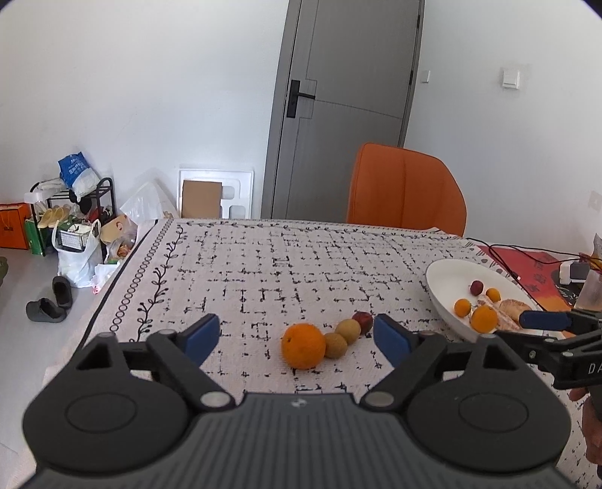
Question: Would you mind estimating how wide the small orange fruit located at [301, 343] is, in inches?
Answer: about 1.6 inches

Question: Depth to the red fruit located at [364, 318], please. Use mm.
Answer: about 296 millimetres

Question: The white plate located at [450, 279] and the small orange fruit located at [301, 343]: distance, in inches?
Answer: about 11.2 inches

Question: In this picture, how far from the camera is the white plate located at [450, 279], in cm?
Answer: about 39.2 centimetres

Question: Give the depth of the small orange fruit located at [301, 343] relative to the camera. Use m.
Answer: about 0.235 metres

